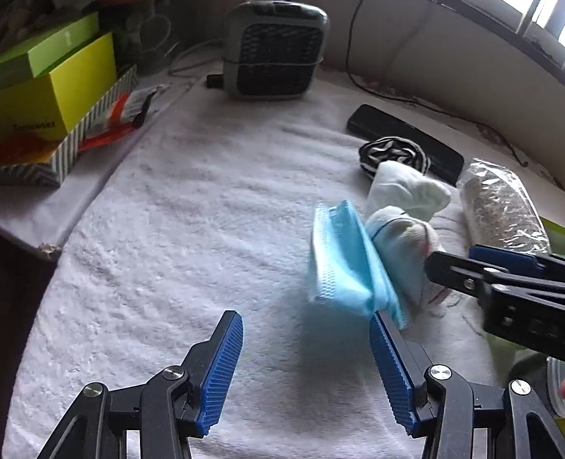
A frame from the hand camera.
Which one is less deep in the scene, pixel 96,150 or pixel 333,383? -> Pretty sure it's pixel 333,383.
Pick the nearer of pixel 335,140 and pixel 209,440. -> Looks like pixel 209,440.
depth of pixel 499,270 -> Estimated at 11.1 centimetres.
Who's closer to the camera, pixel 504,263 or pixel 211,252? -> It's pixel 504,263.
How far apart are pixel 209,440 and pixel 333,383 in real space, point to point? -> My estimate is 8.6 centimetres.
